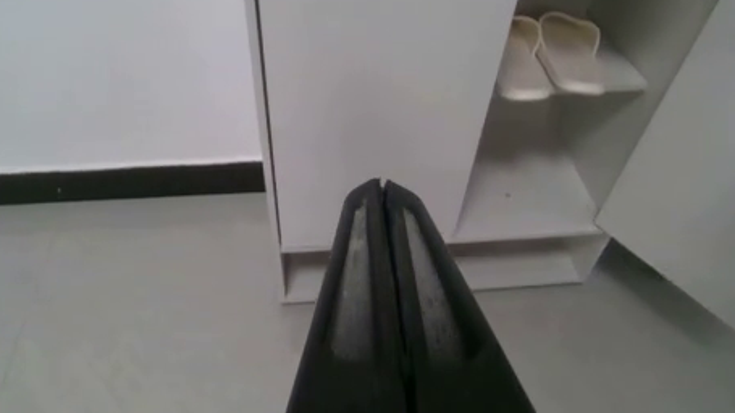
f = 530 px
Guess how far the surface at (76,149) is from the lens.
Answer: 86.2 cm
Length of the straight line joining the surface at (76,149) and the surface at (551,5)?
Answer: 78.5 cm
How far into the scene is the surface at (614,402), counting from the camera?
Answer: 77.5 cm
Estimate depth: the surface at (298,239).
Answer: 69.7 cm
